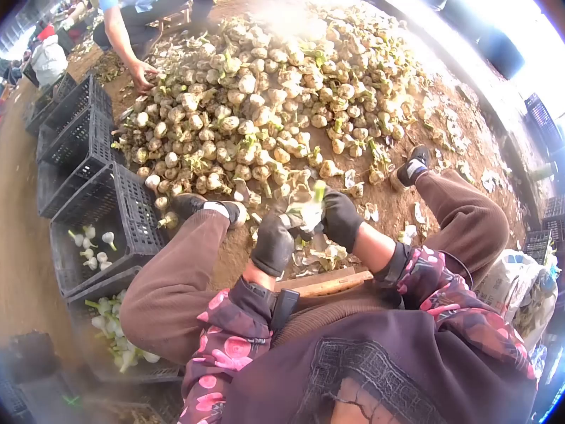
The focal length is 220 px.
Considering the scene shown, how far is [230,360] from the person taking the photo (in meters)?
0.254

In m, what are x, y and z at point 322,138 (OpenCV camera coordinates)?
(0.141, -0.258, 0.726)

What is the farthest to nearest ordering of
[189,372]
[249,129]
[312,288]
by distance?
[249,129]
[312,288]
[189,372]

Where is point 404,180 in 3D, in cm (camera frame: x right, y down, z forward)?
(40.3, -10.5, 63.1)

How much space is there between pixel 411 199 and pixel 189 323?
759mm

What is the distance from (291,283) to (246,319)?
1.098 ft

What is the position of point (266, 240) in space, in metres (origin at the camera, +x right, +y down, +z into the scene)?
(-0.024, 0.043, 0.330)

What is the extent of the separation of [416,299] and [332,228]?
193 millimetres

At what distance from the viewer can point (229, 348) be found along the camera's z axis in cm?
27.7

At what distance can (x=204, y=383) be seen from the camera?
0.222m

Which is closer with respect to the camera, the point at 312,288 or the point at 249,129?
the point at 312,288

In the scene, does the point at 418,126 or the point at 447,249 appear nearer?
the point at 447,249

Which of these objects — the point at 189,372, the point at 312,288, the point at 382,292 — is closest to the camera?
the point at 189,372

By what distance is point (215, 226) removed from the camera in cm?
54.0

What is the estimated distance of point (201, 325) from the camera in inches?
12.21

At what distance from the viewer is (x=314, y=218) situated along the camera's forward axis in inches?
14.41

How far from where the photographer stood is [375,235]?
340mm

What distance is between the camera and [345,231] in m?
0.355

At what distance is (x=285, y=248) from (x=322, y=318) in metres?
0.128

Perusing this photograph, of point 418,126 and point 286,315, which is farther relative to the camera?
point 418,126

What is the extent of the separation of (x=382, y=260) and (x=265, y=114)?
50.5 centimetres

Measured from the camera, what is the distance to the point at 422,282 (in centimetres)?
28.1

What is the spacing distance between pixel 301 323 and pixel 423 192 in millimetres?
514
